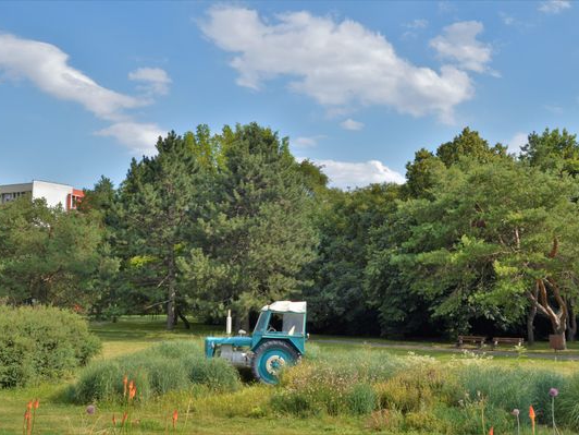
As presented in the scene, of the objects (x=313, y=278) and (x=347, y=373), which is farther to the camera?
(x=313, y=278)

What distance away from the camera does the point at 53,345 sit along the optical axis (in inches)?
519

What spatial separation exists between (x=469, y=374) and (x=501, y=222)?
13.0 metres

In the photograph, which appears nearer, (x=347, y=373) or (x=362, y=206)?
(x=347, y=373)

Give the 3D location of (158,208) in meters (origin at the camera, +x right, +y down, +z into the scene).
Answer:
(-7.06, -0.47, 31.11)

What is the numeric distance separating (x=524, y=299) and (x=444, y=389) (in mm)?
13886

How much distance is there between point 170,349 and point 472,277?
12.5 meters

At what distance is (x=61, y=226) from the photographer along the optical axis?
34.1 metres

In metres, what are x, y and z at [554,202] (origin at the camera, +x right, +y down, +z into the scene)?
(9.76, -0.56, 21.09)

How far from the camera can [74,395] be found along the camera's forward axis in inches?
413

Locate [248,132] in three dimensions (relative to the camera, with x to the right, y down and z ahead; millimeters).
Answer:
(-2187, -4551, 30922)

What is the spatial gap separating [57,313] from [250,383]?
17.3 feet

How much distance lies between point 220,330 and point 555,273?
69.2 feet

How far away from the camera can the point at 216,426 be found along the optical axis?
839 centimetres

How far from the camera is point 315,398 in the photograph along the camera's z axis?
9.01 metres

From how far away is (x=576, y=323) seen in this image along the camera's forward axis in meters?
28.4

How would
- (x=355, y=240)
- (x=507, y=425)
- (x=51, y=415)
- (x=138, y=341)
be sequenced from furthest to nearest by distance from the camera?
(x=355, y=240), (x=138, y=341), (x=51, y=415), (x=507, y=425)

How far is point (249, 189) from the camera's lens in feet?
93.0

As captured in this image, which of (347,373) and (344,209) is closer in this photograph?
(347,373)

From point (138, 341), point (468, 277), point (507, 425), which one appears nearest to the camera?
point (507, 425)

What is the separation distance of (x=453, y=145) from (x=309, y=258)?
9.73 meters

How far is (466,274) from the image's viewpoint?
69.1 ft

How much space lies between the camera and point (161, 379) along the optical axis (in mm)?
10312
